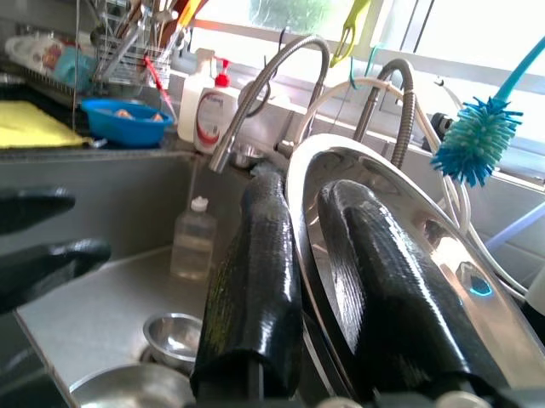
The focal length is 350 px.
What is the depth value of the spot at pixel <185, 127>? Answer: 66.1cm
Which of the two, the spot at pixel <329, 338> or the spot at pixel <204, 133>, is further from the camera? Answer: the spot at pixel <204, 133>
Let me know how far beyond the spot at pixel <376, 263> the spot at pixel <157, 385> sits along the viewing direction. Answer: 33.9cm
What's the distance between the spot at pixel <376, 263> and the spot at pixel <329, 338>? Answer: 1.9cm
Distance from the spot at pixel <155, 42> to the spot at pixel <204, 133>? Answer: 24.1cm
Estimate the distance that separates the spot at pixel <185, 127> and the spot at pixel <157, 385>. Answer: 44.3cm
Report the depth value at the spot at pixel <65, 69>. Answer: 71.0cm
